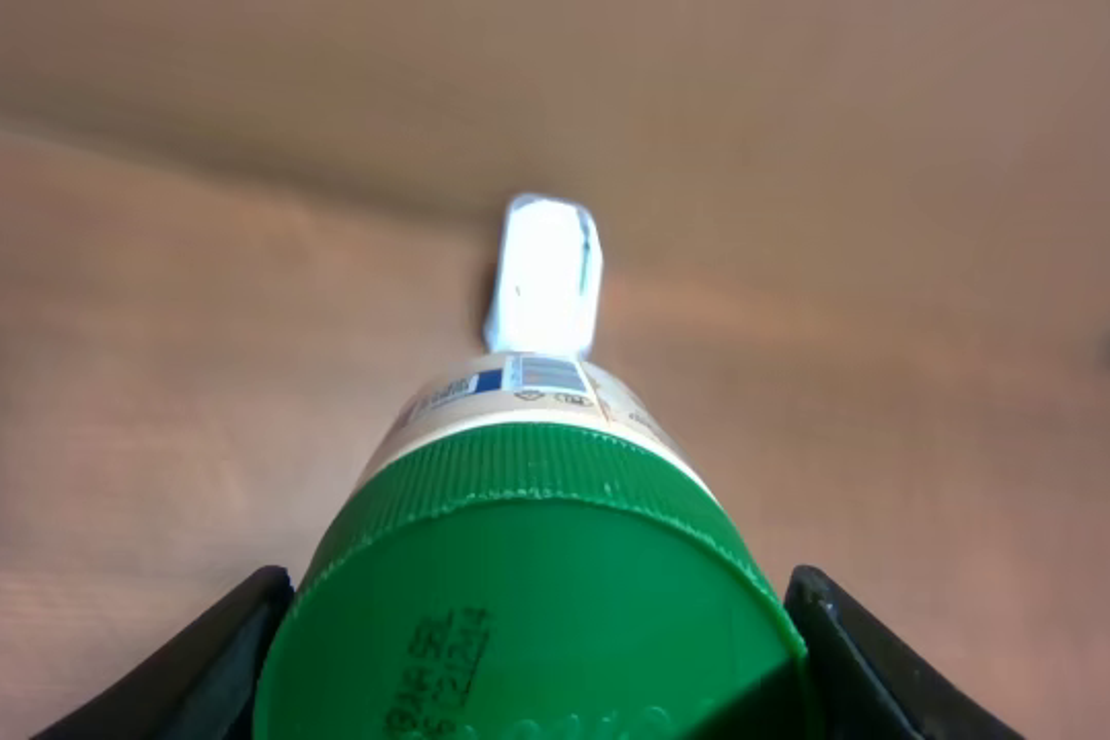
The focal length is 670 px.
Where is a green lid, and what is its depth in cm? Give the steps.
Pixel: (535, 603)
Edge pixels: (307, 581), (765, 581)
Size in the image = 765 - 307 = 458 px
Real size ≈ 4.8 cm
Depth = focal length * real size / size in the image = 670 * 4.8 / 458 = 7.0 cm
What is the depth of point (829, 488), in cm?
69.0
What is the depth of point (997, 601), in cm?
69.5
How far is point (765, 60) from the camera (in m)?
0.514
